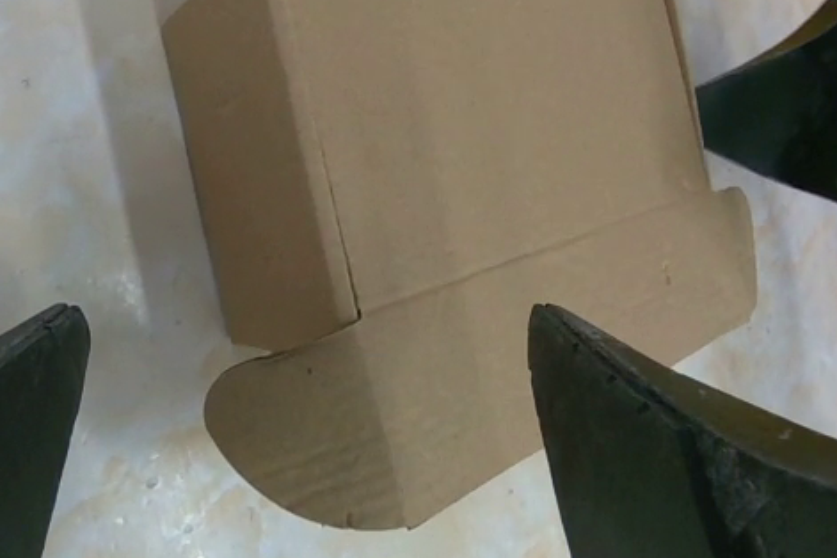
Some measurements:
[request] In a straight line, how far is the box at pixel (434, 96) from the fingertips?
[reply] 3.1 in.
